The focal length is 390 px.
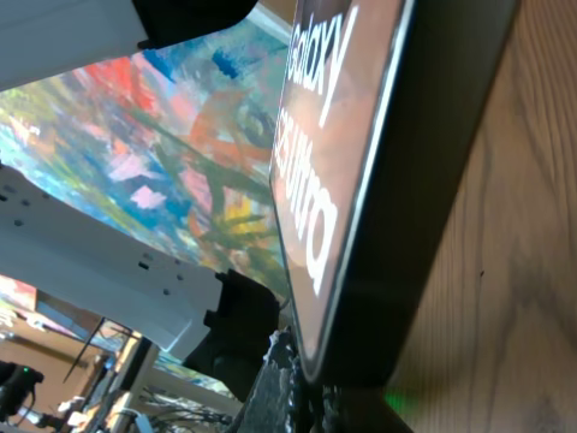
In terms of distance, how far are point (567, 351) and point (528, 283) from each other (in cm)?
5.6

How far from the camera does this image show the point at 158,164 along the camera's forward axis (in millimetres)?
1124

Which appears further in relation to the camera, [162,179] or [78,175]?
[78,175]

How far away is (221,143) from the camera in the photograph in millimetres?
999

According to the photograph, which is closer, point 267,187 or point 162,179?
point 267,187

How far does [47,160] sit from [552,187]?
1.361m

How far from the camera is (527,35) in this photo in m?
0.417

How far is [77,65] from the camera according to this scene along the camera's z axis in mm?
193

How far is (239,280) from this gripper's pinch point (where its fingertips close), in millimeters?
258

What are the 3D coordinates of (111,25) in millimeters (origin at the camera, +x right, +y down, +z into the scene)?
(-81, -87, 179)

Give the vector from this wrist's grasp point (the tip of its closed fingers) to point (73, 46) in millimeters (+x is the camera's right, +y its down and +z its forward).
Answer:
(-104, -115, 90)

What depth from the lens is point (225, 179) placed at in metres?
1.111

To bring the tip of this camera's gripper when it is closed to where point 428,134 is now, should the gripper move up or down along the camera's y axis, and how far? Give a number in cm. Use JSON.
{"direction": "up", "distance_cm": 4.4}

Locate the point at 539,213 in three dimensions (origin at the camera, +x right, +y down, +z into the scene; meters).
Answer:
(0.193, -0.002, 0.294)

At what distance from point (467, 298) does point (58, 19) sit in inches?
12.86

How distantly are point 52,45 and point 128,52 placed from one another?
35 mm

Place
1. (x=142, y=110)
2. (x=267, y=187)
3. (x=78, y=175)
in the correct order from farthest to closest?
(x=78, y=175), (x=267, y=187), (x=142, y=110)

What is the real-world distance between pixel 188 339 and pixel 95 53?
0.693 feet

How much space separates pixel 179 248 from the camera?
148.8 cm

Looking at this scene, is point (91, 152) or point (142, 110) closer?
point (142, 110)

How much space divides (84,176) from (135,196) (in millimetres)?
167

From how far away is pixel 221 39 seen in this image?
0.764 m

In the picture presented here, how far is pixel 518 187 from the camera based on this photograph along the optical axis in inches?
12.75

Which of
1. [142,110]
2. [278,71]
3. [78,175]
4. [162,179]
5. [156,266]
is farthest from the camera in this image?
[78,175]

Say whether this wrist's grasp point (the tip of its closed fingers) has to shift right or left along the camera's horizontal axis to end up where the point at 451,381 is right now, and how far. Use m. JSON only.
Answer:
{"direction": "right", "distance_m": 0.121}

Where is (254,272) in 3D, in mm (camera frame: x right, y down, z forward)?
(-130, 214, 1502)

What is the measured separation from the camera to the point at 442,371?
0.302m
